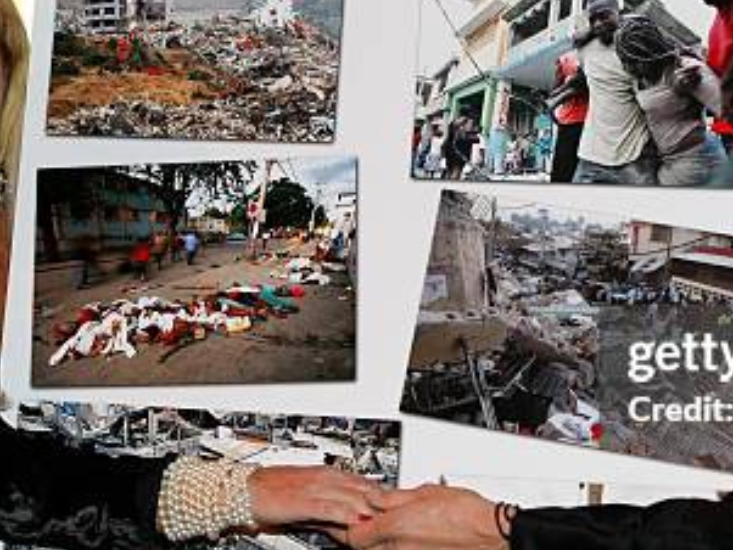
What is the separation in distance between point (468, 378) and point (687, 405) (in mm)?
320

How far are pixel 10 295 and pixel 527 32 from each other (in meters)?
0.88

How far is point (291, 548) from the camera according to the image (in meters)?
2.57

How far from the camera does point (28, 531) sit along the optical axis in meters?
2.54

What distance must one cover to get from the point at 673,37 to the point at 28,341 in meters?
1.07

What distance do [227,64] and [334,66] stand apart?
17 centimetres

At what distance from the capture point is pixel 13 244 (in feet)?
8.49

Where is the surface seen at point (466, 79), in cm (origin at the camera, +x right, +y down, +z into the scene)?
(15, -29, 245)

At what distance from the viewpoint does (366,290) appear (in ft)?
8.18

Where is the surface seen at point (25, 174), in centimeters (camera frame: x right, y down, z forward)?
(-52, -16, 259)

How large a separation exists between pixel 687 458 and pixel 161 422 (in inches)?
31.2

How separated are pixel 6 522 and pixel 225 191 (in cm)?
59

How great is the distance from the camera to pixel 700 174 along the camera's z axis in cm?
239

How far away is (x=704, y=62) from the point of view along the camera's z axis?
2.38 metres

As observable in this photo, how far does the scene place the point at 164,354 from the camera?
257 centimetres

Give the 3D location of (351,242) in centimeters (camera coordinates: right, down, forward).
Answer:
(-2, -5, 250)

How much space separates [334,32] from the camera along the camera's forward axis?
2515 millimetres

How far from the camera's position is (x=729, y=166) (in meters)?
2.38
